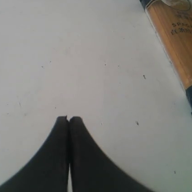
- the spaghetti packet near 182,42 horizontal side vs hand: right
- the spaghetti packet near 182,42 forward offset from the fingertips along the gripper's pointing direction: 204 mm
